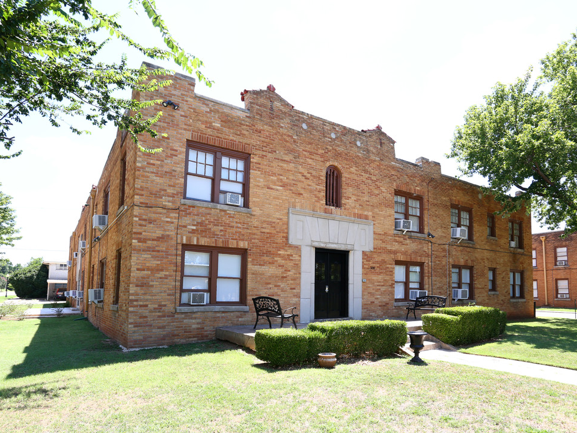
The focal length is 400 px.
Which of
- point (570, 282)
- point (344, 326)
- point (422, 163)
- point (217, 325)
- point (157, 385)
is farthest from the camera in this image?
point (570, 282)

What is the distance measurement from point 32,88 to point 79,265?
23.5 m

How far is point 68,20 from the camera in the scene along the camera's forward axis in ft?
16.3

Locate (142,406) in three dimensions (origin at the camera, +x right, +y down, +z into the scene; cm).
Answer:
(-201, 262, 562)

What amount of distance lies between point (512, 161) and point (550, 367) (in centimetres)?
998

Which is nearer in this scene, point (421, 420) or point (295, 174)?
point (421, 420)

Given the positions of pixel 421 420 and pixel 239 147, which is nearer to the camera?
pixel 421 420

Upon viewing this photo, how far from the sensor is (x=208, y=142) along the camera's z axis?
1150 cm

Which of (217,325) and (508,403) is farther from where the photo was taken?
(217,325)

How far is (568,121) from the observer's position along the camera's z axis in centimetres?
1571

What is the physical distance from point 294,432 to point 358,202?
1068cm

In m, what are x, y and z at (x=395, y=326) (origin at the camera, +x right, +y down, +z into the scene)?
(2.64, 2.71, 9.80)

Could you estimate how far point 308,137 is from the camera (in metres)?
13.6

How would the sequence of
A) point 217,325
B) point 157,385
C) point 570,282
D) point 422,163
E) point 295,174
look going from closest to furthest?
point 157,385
point 217,325
point 295,174
point 422,163
point 570,282

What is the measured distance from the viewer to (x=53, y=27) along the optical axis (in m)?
6.16

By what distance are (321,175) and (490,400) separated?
9040mm

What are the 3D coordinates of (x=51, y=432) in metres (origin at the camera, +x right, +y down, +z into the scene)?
(-2.76, 2.52, 4.78)

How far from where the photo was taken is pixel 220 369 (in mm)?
7662

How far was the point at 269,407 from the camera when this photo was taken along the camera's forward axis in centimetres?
557

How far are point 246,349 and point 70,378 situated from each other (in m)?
3.67

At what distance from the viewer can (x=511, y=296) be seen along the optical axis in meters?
21.3

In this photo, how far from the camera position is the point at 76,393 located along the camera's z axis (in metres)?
6.24

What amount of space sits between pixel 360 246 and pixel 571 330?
9259mm
